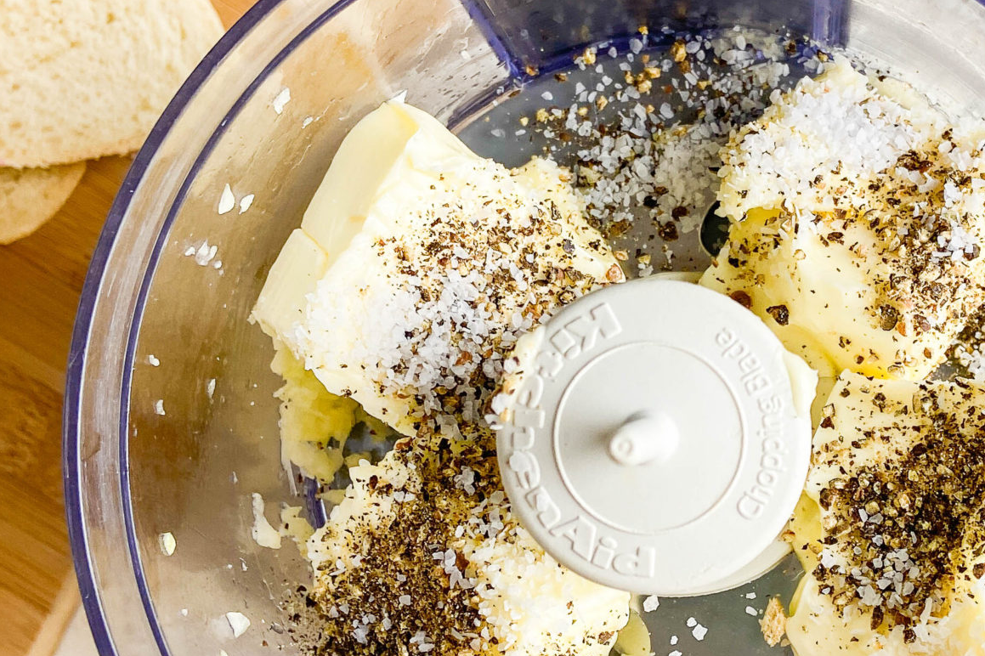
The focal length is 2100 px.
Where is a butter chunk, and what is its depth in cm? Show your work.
Pixel: (426, 270)
Endpoints: (278, 344), (574, 192)
Size in pixels = sqrt((574 - 278)^2 + (344 - 192)^2) = 333 px
Real size: about 5.3 cm
Depth = focal length * real size / size in pixels = 2100 * 5.3 / 333 = 33.4 cm
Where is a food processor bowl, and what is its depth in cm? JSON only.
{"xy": [458, 33], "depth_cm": 37.7}
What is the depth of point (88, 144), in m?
0.389
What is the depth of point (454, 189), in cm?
33.5
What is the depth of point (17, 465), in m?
0.400
